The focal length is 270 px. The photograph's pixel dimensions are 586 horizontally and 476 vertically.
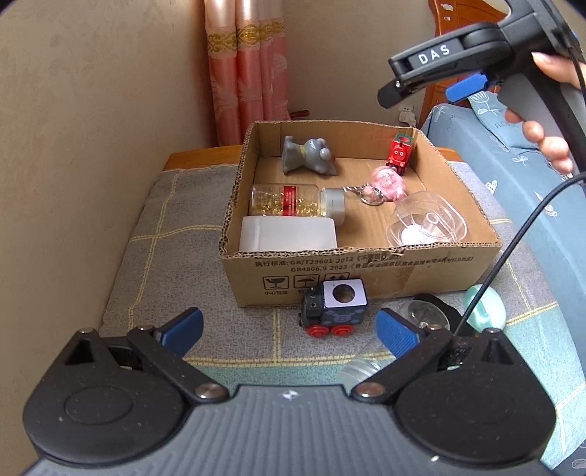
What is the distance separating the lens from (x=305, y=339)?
23.2cm

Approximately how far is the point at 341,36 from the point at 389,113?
0.497m

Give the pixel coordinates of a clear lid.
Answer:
(423,313)

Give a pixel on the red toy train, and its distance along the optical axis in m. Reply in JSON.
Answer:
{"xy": [400, 152], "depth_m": 0.347}

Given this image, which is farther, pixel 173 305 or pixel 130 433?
pixel 173 305

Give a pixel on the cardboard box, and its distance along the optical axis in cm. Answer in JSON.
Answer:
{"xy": [366, 269], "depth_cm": 21.1}

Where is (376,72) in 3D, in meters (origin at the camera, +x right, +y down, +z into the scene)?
(0.426, -0.855, 1.106)

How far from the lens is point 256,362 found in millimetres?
218

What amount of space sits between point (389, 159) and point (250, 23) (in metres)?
0.442

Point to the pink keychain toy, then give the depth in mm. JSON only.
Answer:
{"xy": [389, 181], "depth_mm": 324}

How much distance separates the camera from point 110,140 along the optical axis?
0.837ft

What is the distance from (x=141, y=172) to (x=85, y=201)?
139 mm

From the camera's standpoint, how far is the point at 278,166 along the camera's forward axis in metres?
0.383

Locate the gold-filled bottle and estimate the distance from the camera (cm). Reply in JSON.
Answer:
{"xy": [299, 200], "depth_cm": 26.4}

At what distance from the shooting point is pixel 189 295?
0.257m

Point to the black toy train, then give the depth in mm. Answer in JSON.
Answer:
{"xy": [334, 306], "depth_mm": 200}

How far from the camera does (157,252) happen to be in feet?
0.960

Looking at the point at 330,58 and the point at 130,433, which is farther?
the point at 330,58

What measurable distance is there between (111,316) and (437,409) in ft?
0.967

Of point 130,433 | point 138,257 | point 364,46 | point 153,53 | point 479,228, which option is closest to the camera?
point 130,433

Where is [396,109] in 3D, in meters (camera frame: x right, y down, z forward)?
(0.570, -0.731, 1.256)

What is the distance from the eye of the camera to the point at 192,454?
0.038 meters

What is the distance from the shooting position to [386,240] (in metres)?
0.289
